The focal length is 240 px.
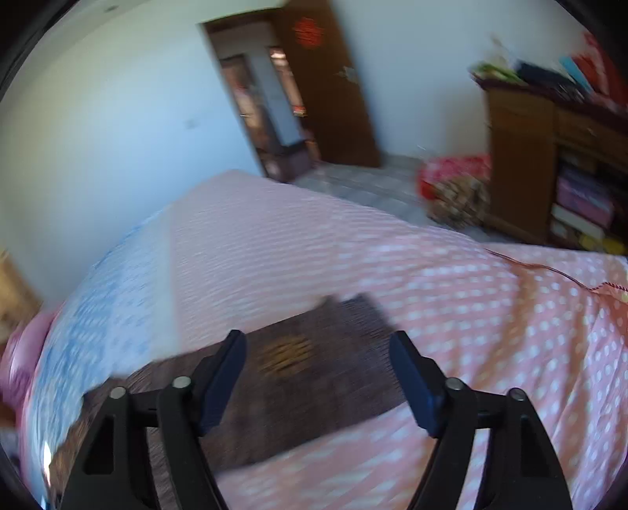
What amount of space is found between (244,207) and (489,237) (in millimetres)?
1129

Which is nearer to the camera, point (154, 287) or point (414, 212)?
point (154, 287)

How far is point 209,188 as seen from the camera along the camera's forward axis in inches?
37.17

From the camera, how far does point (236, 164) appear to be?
206.2 cm

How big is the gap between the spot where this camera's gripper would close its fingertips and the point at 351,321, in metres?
0.129

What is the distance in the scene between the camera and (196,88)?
1.499m

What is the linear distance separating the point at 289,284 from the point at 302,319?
69 mm

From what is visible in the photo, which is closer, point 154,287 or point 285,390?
point 285,390

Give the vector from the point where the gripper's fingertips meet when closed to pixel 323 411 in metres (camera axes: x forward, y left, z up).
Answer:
(0.061, -0.005, -0.091)

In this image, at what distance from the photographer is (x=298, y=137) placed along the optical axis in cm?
379.6

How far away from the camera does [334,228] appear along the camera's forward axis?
0.396 meters

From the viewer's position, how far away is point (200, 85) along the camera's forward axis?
1.504 metres

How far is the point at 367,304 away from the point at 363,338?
0.042m

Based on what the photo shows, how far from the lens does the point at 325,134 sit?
2318 millimetres

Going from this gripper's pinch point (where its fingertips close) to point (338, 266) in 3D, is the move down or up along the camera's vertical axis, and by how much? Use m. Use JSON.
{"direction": "up", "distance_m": 0.041}

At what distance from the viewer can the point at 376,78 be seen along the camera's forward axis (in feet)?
4.746

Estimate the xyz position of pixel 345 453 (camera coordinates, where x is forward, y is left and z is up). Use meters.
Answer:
(0.157, -0.024, -0.153)

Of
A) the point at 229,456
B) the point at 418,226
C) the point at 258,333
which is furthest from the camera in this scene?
the point at 418,226

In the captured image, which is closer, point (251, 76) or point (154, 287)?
point (154, 287)

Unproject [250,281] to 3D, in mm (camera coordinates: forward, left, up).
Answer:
(362, 102, -18)

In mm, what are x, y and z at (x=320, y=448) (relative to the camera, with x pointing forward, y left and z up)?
(166, -3, -153)

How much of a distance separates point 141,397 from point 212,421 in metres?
0.030

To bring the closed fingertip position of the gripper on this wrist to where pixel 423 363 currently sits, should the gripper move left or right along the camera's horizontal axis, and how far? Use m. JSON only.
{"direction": "right", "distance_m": 0.040}

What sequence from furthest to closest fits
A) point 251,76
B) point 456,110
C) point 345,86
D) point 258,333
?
point 251,76 → point 345,86 → point 456,110 → point 258,333

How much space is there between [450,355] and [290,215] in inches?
15.45

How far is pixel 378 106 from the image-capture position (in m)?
1.651

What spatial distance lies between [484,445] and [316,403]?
0.513 ft
